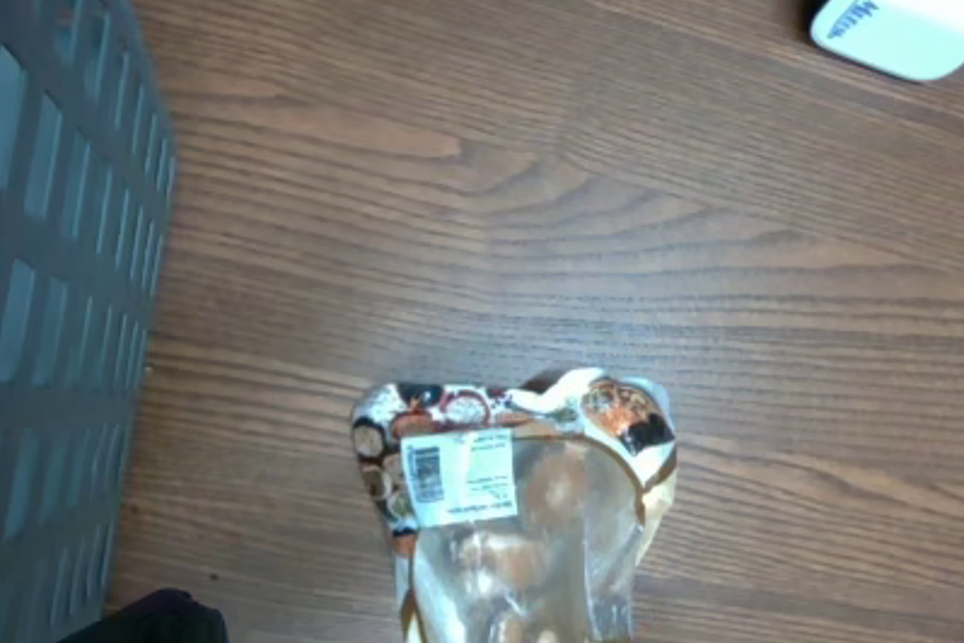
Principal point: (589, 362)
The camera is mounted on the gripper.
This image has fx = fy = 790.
- camera frame is x right, y down, z forward. where is the white barcode label, in cm?
= (-5.7, 4.4, 34.1)
